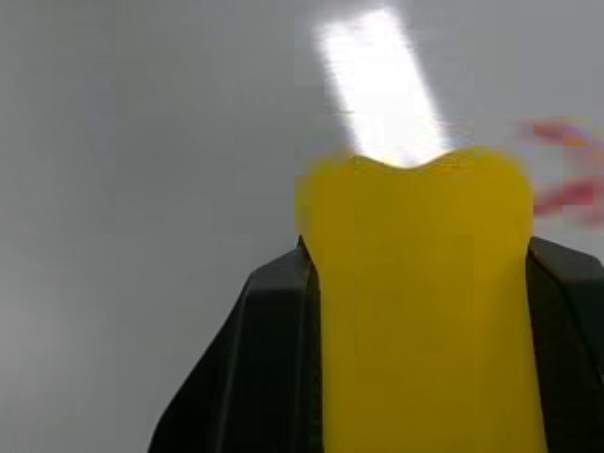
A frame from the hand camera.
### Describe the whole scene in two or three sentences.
A yellow object with a wavy far edge sits between two black gripper fingers, in front of a plain grey surface. A bright white patch, probably a reflection of a light, shows on the surface, and there is a blurry red shape at the right edge.

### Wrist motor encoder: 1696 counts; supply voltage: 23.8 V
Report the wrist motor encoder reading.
1696 counts

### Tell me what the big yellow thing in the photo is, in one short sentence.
I can't tell for sure, but it's a smooth yellow object with a wavy far edge, between two black gripper fingers.

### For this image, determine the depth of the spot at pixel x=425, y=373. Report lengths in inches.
roughly 3.1in

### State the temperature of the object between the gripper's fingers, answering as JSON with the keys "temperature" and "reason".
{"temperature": null, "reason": "A photo can't show how warm or cold the object is."}

